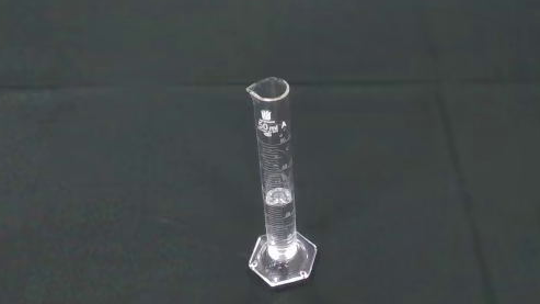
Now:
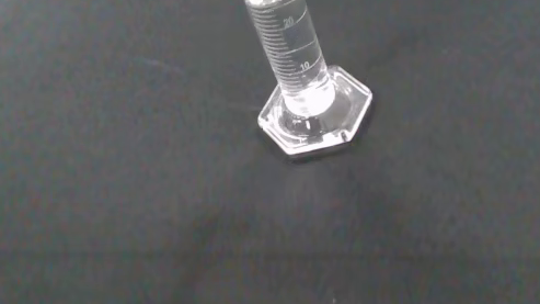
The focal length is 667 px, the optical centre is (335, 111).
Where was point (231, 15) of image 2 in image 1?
[213, 188]
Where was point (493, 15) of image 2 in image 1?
[380, 200]
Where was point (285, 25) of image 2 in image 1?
[285, 216]
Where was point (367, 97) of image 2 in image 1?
[315, 250]
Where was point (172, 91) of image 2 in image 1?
[182, 242]
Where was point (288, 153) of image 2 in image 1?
[271, 285]
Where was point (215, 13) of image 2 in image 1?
[200, 186]
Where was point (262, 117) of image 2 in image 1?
[251, 262]
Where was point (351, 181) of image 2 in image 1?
[310, 302]
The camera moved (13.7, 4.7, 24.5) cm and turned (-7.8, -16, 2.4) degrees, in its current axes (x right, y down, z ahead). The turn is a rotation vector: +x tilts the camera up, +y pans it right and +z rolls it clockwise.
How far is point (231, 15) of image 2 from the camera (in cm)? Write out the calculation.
Match in image 1: (213, 188)
Lens distortion: small
Corrected for the turn = (213, 188) rotated by (7.8, 16, -2.4) degrees = (403, 97)
Parallax in x = 403 - 231 = 172 px
Pixels from centre = 403 - 335 = 68 px
Depth = (focal length × move right - pixels from centre × move ahead) / parallax = (667 × 13.7 - 68 × 24.5) / 172 = (9137.9 - 1666) / 172 = 7471.9 / 172 = 43.4 cm
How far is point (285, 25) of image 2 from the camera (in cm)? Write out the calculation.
Match in image 1: (285, 216)
Lens distortion: small
Corrected for the turn = (285, 216) rotated by (7.8, 16, -2.4) degrees = (476, 123)
Parallax in x = 476 - 285 = 191 px
Pixels from centre = 476 - 335 = 141 px
Depth = (focal length × move right - pixels from centre × move ahead) / parallax = (667 × 13.7 - 141 × 24.5) / 191 = (9137.9 - 3454.5) / 191 = 5683.4 / 191 = 29.8 cm
